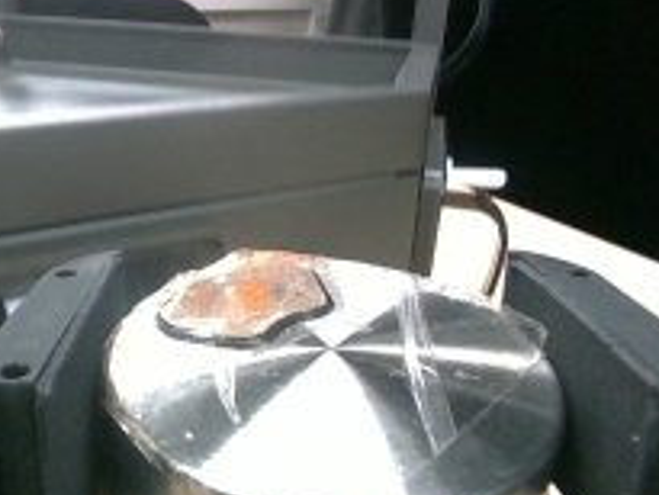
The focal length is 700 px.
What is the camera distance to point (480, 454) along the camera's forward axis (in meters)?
0.074

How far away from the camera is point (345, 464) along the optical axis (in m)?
0.070

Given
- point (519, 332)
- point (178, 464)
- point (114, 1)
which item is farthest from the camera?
point (114, 1)

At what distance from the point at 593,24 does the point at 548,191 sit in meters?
0.326

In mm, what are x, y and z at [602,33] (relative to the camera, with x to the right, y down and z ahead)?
(481, -381, 1316)

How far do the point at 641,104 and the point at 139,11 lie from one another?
2.895 ft

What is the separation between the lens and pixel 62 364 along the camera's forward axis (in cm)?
7.1

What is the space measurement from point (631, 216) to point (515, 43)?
0.412 metres

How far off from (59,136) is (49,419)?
0.282 feet

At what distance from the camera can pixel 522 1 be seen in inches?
56.26

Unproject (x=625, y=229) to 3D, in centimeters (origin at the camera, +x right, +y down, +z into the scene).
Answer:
(53.6, -3.2, 135.5)

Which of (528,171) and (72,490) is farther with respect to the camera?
(528,171)

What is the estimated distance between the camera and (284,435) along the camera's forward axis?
0.238 ft

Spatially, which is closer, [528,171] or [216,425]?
[216,425]

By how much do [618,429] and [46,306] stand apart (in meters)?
0.066

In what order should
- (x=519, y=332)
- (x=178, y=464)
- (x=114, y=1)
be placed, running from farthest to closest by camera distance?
(x=114, y=1)
(x=519, y=332)
(x=178, y=464)

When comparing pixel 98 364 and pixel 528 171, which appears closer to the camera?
pixel 98 364

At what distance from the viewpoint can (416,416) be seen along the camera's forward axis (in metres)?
0.077

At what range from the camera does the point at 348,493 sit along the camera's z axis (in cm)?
6.7

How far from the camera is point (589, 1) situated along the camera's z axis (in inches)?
52.09

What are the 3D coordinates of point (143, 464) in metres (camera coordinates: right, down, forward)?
(-0.020, 0.023, 0.071)

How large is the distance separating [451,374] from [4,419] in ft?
0.163

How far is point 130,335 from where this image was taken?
8.6 centimetres
